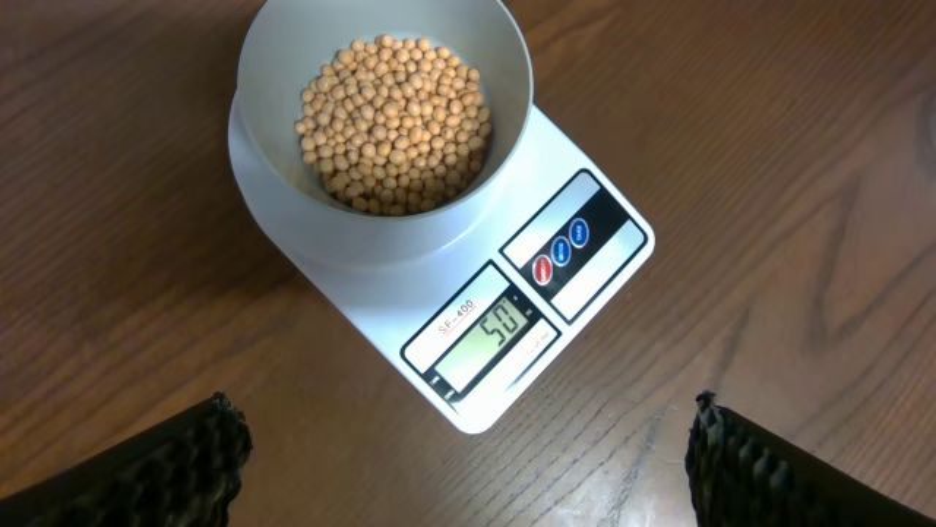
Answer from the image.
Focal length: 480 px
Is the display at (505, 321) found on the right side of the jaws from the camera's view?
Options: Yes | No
Yes
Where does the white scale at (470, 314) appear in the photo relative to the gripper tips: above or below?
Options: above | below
above
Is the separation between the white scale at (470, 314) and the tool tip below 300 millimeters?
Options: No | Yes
Yes
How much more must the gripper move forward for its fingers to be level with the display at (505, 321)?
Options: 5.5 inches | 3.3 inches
5.5 inches
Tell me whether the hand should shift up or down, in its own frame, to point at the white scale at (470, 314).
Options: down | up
down
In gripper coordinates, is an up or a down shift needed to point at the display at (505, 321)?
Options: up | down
down
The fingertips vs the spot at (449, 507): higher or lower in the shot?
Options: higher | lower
higher
